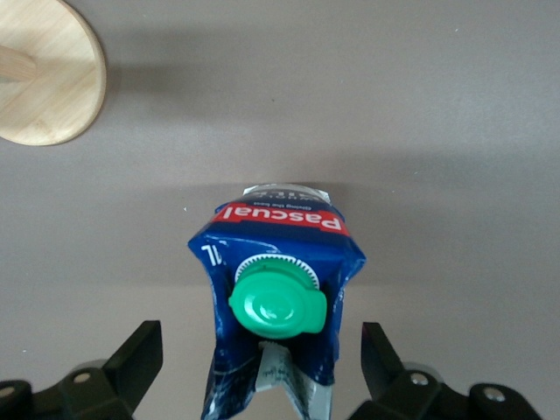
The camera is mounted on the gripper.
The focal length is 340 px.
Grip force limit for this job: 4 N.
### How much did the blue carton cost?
Can't tell from the photo.

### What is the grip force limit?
4 N

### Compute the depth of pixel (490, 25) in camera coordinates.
278 millimetres.

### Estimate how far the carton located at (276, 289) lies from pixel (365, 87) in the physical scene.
228 millimetres.

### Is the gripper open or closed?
The gripper is open.

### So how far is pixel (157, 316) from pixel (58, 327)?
103 millimetres.

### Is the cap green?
Yes, it's green.

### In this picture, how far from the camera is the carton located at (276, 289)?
119 millimetres.

